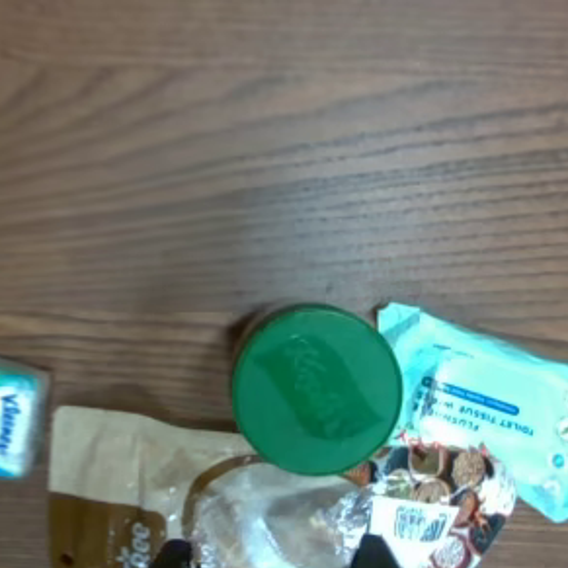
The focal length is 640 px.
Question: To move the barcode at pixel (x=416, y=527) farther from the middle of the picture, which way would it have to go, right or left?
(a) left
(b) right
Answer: (b) right

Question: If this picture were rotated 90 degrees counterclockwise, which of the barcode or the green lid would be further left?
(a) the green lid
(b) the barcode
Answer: (a) the green lid

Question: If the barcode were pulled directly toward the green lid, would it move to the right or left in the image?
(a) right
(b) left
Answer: (b) left

